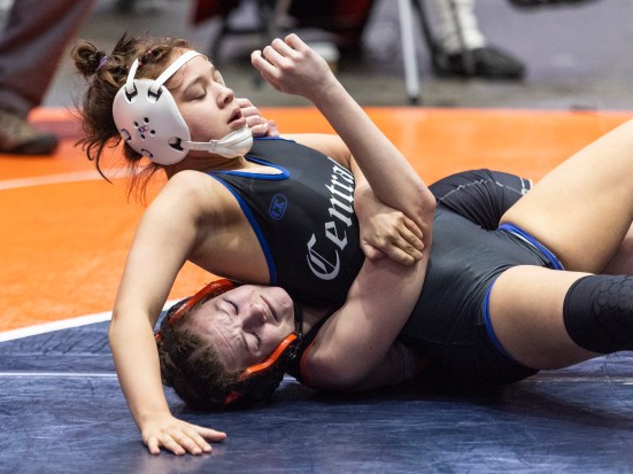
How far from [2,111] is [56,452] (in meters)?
6.70

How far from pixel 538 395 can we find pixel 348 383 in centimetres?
41

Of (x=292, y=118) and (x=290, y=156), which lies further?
(x=292, y=118)

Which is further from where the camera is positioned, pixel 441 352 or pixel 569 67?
pixel 569 67

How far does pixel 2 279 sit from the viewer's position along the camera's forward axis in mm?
7267

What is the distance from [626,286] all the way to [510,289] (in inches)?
16.9

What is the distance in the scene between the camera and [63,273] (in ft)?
24.1

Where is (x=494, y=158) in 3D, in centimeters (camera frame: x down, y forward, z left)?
(-32, 1012, -73)

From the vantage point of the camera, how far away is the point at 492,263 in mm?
5287

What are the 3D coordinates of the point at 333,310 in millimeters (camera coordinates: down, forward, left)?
(161, 5406, -38)

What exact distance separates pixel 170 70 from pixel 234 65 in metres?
10.3

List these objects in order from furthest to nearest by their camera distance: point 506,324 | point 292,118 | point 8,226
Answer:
1. point 292,118
2. point 8,226
3. point 506,324

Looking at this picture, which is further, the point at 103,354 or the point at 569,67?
the point at 569,67

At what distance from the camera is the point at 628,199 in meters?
5.55

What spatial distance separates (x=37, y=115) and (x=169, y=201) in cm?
798

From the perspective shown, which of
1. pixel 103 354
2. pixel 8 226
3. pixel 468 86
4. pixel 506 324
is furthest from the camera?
pixel 468 86

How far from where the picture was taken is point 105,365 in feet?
19.1

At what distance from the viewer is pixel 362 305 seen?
16.9 ft

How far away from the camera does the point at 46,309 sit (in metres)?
6.73

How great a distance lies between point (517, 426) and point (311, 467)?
59 centimetres

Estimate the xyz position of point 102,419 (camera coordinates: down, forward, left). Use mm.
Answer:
(371, 5018, 434)

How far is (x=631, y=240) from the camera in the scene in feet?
19.6

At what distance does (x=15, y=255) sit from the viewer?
25.5ft
